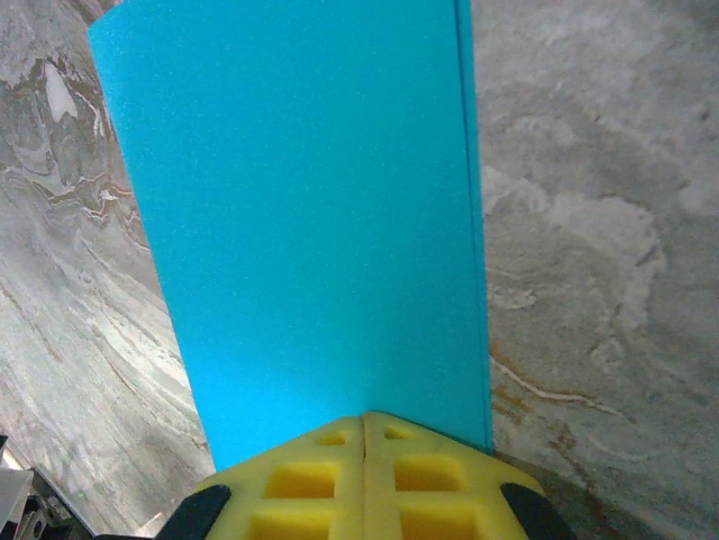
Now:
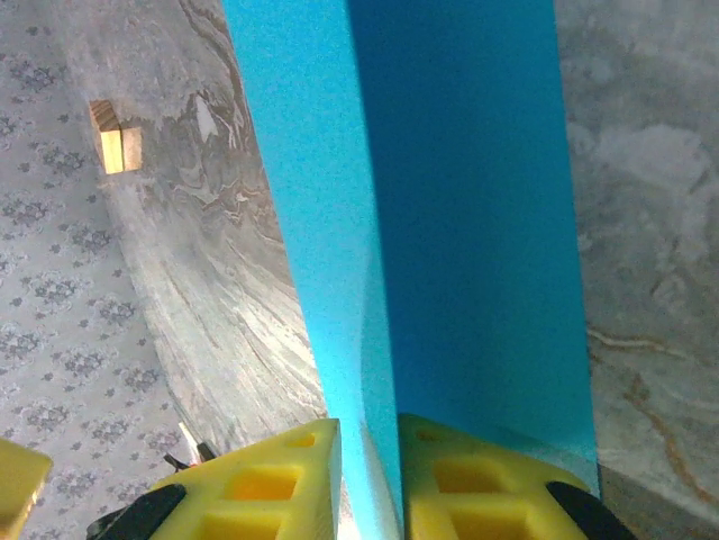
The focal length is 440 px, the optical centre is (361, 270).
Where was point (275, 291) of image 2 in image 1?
[149, 307]
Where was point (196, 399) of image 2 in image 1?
[24, 419]
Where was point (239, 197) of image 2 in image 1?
[105, 195]
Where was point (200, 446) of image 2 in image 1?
[31, 471]
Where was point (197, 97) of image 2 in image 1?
[47, 64]
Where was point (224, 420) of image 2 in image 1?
[65, 443]
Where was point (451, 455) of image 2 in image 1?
on the gripper
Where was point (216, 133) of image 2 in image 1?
[74, 114]
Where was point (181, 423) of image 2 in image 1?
[3, 445]
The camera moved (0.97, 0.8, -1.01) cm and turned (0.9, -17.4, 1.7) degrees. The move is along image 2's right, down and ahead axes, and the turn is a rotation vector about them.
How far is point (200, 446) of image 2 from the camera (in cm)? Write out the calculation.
Match in image 1: (31, 471)
Lens distortion: small
Corrected for the turn = (31, 471) rotated by (-0.9, 17.4, -1.7) degrees = (209, 455)
Parallax in x = 209 − 200 = 9 px, too small to triangulate
Estimated depth ≈ 54.4 cm
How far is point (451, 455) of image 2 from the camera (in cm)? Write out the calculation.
Match in image 1: it moves with the camera, so can't triangulate
Estimated depth ≈ 7.2 cm
